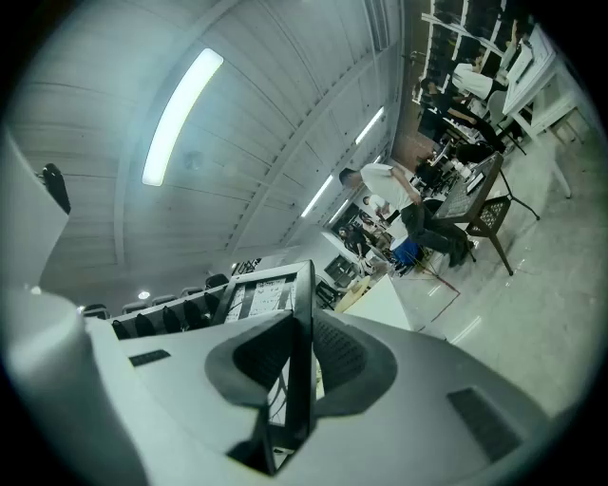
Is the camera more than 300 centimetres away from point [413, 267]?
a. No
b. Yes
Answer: a
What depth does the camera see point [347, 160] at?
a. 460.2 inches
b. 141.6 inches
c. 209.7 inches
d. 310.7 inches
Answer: b
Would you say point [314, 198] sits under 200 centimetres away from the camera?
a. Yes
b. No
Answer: b
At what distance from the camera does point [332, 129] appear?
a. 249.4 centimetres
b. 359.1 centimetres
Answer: a
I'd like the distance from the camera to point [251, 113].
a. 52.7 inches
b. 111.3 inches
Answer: a
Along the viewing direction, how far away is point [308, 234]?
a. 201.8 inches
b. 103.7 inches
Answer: a
